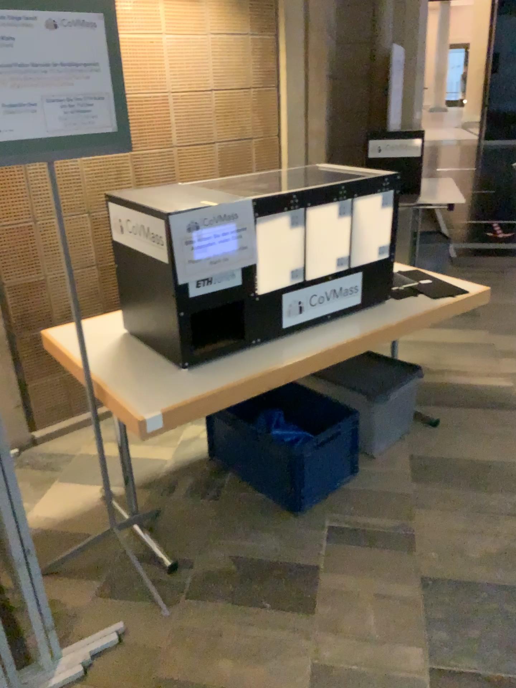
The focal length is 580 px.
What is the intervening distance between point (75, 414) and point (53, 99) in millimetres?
1818

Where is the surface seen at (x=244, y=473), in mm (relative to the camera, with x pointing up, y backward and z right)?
(-593, -2500, -53)

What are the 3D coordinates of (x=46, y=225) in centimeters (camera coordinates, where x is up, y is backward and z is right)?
(49, -253, -93)

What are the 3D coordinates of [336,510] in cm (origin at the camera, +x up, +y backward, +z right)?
(-70, -232, 32)

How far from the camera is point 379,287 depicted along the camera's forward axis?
236 cm

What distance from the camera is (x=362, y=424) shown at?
2.52 metres

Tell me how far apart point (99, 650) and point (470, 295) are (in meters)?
1.93

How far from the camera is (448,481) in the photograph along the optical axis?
2438mm

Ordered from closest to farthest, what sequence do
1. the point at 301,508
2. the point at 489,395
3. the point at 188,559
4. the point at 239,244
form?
the point at 239,244, the point at 188,559, the point at 301,508, the point at 489,395

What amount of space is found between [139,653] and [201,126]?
237 centimetres

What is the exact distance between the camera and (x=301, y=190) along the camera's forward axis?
6.52 ft

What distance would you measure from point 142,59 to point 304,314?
4.88ft

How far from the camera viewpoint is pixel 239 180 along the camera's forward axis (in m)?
2.20

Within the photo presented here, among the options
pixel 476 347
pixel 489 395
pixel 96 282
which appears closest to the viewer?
pixel 96 282

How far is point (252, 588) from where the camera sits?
1.97 m

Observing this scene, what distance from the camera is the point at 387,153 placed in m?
4.77

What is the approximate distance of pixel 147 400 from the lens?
1694 mm

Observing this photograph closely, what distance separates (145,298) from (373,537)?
1223mm

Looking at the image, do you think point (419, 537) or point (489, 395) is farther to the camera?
point (489, 395)

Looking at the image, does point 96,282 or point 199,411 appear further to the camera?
point 96,282

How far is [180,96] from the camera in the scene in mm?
2826

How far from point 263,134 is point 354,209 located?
1329 millimetres

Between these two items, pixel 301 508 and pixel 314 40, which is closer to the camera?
pixel 301 508
